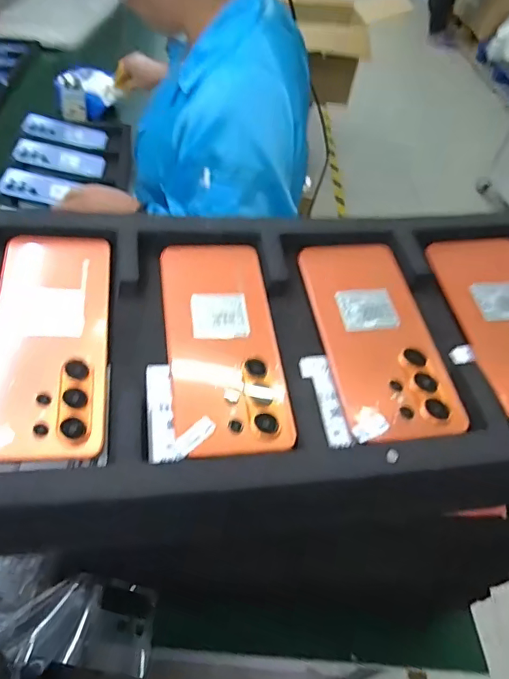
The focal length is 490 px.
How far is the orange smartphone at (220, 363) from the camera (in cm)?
34.9
